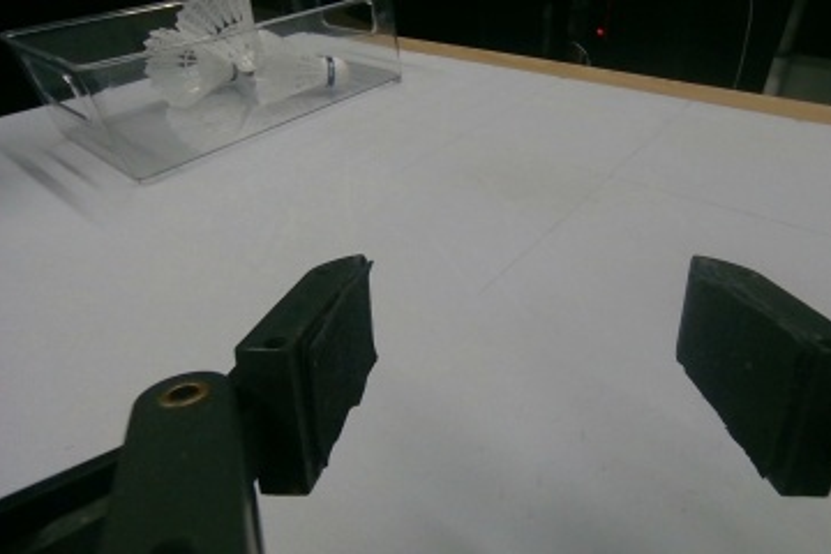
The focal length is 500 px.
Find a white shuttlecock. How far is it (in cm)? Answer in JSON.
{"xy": [185, 70], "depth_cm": 31.9}
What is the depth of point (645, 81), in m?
0.483
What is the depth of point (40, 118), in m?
0.436
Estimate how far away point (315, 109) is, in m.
0.418
